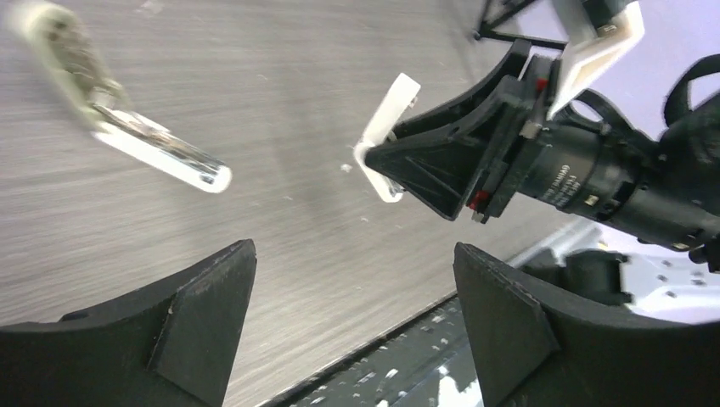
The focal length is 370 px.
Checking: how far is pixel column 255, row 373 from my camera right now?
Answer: 323 mm.
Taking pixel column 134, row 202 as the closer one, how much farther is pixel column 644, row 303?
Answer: Approximately 117 mm.
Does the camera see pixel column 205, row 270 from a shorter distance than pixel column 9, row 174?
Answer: yep
